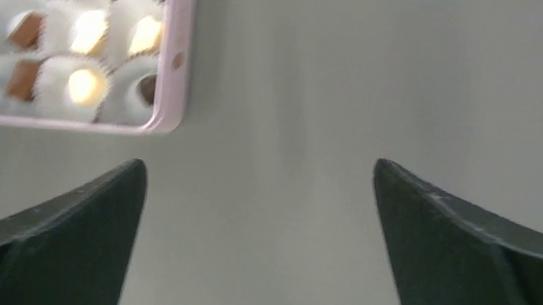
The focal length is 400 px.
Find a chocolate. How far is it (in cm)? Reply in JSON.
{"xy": [26, 72], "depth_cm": 35.6}
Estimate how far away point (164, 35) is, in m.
0.307
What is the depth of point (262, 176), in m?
0.343
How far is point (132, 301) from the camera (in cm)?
35.2
